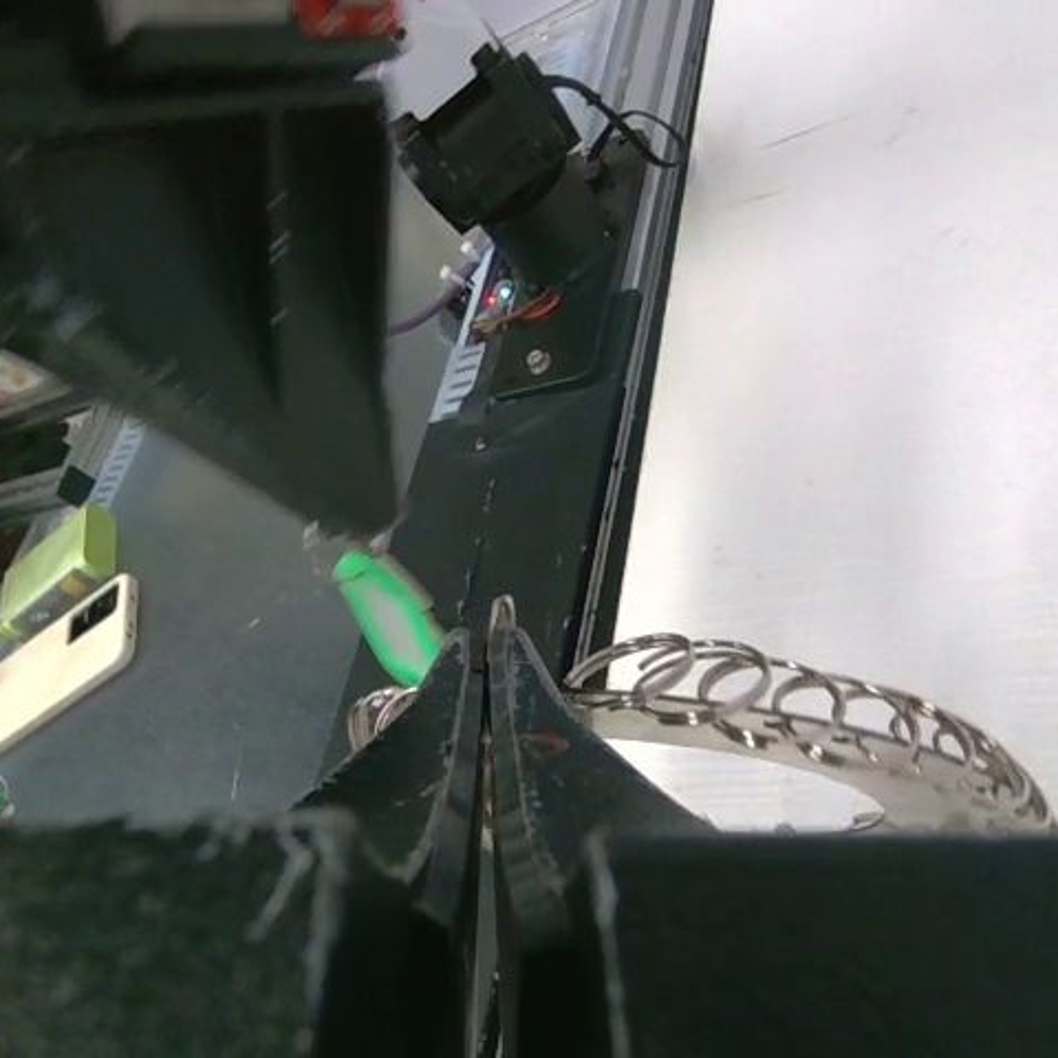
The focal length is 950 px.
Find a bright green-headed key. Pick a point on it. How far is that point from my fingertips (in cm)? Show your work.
Where the fingertips would meet: pixel (489, 651), depth ≈ 14.9 cm
Bright green-headed key: pixel (389, 605), depth ≈ 19.5 cm
Ahead = object depth - fingertip depth = 19.5 - 14.9 = 4.6 cm
Right of the fingertips ≈ -2.1 cm
Down from the fingertips ≈ -0.4 cm
Total distance = √(ahead² + right² + down²) = √(4.6² + (-2.1)² + (-0.4)²) = 5.1 cm
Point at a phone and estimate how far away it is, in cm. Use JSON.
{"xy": [78, 651], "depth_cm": 65.6}
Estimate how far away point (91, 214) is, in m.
0.134
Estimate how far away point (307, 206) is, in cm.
15.8
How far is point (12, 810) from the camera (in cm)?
62.0
